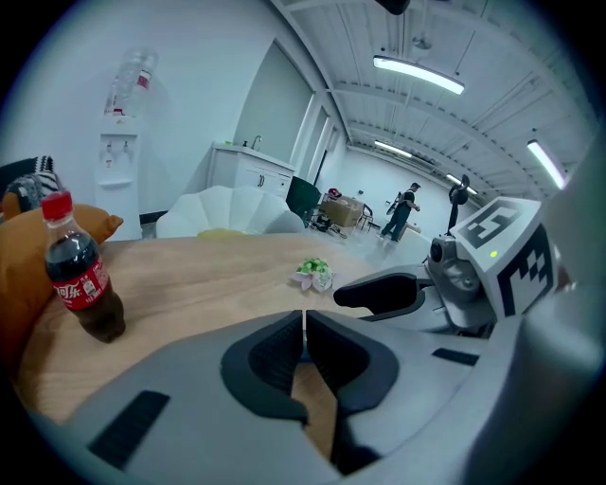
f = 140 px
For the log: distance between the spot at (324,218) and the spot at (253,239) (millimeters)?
2269
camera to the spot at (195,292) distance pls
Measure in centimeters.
18.4
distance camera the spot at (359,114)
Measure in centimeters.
278.5
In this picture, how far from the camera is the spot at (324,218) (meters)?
2.561
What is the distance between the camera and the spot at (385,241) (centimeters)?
333.5
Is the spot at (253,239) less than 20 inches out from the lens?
yes
